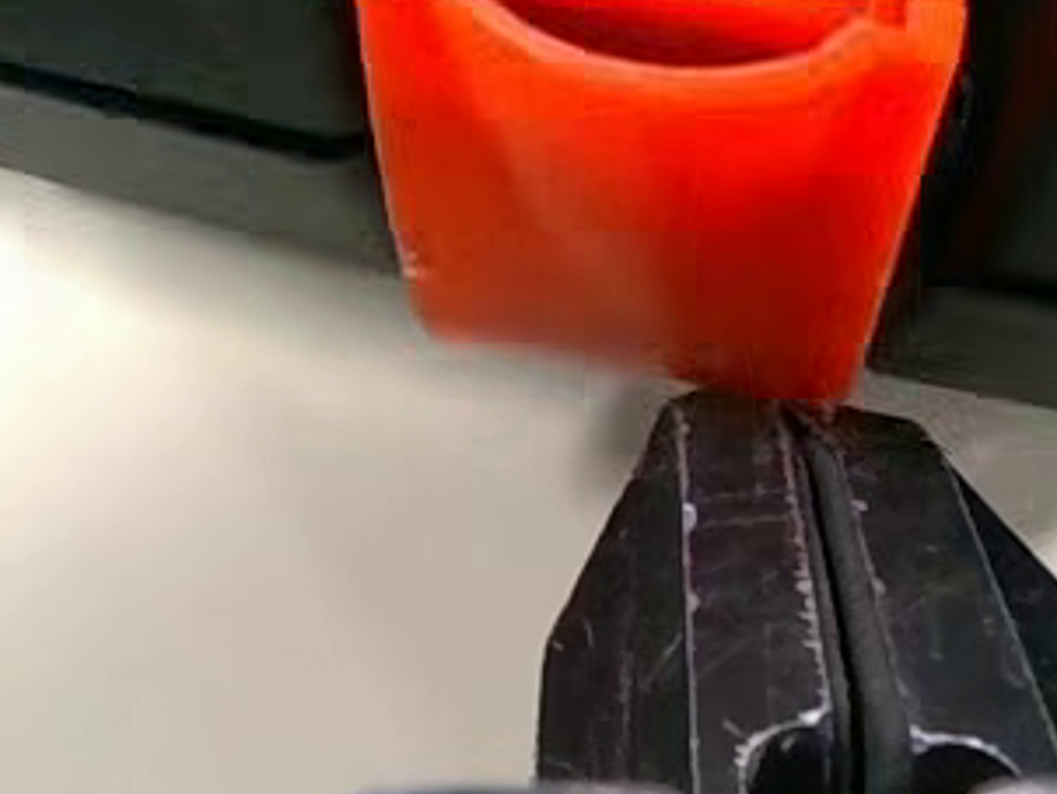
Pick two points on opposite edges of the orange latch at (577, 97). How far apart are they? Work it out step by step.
Physical size ≈ 2.7 cm
Edge pixels: (362, 59), (928, 159)
Size in pixels = sqrt((928 - 362)^2 + (159 - 59)^2) = 575 px
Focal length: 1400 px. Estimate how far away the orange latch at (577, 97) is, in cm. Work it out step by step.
Distance = focal length * physical size / size in pixels = 1400 * 2.7 / 575 = 6.6 cm
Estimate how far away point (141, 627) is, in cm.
10.6
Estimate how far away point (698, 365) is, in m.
0.081
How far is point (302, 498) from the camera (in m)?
0.108
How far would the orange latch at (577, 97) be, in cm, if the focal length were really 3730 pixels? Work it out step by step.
Distance = focal length * physical size / size in pixels = 3730 * 2.7 / 575 = 17.5 cm
